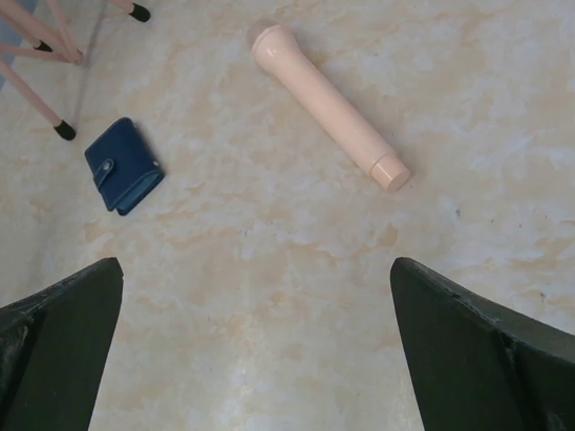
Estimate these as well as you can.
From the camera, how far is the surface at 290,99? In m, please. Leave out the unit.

0.471

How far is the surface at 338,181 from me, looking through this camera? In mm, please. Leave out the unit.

419

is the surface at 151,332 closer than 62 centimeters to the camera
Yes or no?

Yes

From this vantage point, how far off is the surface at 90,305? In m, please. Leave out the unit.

0.119

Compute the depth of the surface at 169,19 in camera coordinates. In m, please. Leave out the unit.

0.597

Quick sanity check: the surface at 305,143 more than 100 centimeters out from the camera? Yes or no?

No

